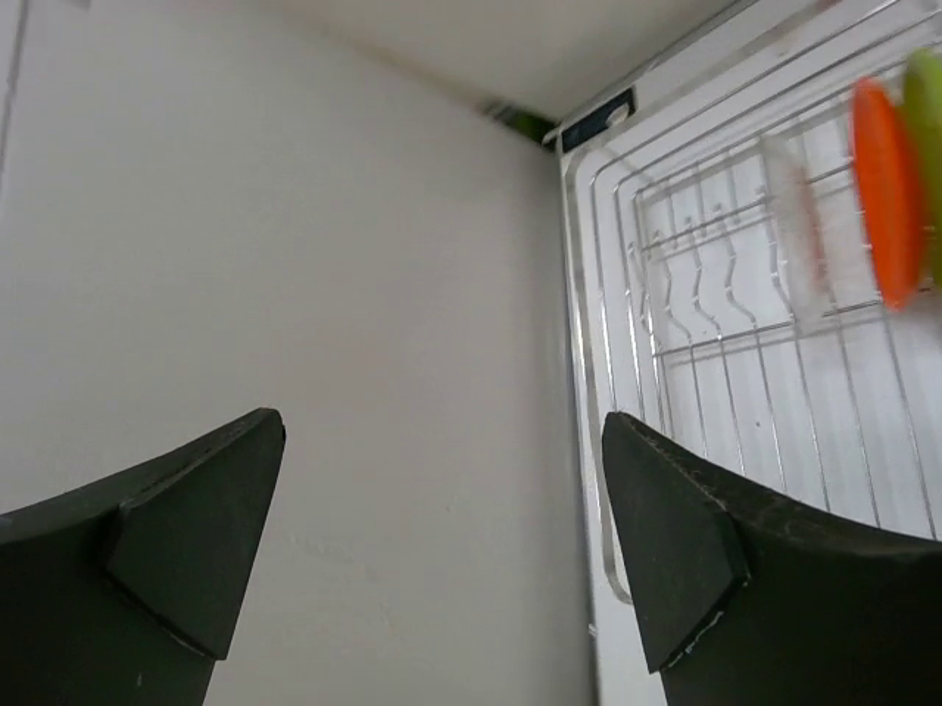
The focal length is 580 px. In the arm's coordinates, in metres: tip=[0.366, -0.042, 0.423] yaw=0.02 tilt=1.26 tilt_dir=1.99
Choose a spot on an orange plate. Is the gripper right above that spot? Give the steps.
Orange plate: at (885, 161)
Going straight down, the gripper lands at: (910, 452)
Gap right in the image ≈ 0.043 m (as if seen from straight overhead; perspective puts the point's pixel left of the landing spot)
Gap up in the image ≈ 0.152 m
Image right, in the arm's axes = (cos(yaw), sin(yaw)) = (cos(0.02), sin(0.02)) = (1.000, 0.020)
Image up, in the arm's axes = (-sin(yaw), cos(yaw)) = (-0.020, 1.000)
Move = gap right · image right + gap up · image up = 0.043 · (1.000, 0.020) + 0.152 · (-0.020, 1.000) = (0.040, 0.153) m
Target = tip + move = (0.366, -0.042) + (0.040, 0.153) = (0.406, 0.111) m
Distance to move = √(0.040² + 0.153²) = 0.158 m
Lined up (within 0.02 m)? 0.158 ≥ 0.02, so no
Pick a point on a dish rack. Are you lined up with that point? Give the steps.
Dish rack: at (822, 408)
Going straight down, the gripper lands at: (910, 452)
Gap right in the image ≈ -0.053 m
Gap up in the image ≈ 0.036 m
Image right, in the arm's axes = (cos(yaw), sin(yaw)) = (cos(0.02), sin(0.02)) = (1.000, 0.020)
Image up, in the arm's axes = (-sin(yaw), cos(yaw)) = (-0.020, 1.000)
Move = gap right · image right + gap up · image up = -0.053 · (1.000, 0.020) + 0.036 · (-0.020, 1.000) = (-0.054, 0.035) m
Target = tip + move = (0.366, -0.042) + (-0.054, 0.035) = (0.312, -0.007) m
Distance to move = √((-0.054)² + 0.035²) = 0.064 m
Lined up (within 0.02 m)? 0.064 ≥ 0.02, so no
